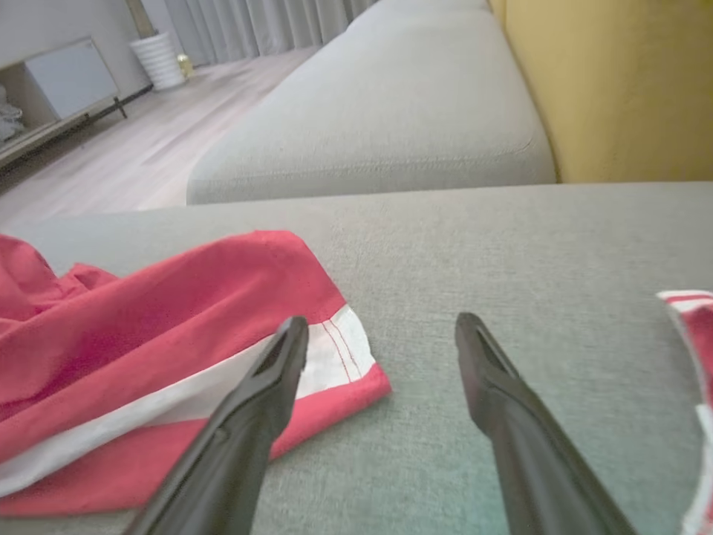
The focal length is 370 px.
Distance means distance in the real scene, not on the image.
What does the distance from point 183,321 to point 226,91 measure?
292.3 cm

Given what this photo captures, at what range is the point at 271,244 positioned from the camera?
188 mm

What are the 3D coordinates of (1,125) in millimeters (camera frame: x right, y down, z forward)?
(-1885, -757, 2019)

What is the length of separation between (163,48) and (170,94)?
1.266 ft

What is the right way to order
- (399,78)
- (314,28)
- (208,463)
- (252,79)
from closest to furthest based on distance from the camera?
(208,463) < (399,78) < (252,79) < (314,28)

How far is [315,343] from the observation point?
0.622ft

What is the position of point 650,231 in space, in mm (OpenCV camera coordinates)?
(196, -25, 232)

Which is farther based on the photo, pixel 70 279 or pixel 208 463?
pixel 70 279

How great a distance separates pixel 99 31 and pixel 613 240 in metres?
3.647

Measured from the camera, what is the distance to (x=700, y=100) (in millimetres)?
319

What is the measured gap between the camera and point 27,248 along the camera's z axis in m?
0.237

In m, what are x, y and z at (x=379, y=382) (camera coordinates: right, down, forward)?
(0.010, 0.053, 0.164)

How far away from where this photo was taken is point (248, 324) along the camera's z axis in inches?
7.21

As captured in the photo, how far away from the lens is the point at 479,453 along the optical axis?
14.3cm

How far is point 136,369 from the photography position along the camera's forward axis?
0.162 metres

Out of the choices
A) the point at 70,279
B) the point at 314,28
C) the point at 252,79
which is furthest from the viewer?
the point at 314,28

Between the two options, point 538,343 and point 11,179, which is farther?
point 11,179

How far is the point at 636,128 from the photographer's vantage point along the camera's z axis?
0.359 m

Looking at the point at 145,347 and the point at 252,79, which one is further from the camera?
the point at 252,79

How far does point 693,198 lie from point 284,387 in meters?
0.331

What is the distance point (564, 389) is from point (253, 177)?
1.631 feet

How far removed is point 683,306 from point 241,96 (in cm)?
270.1

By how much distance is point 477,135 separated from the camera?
482mm
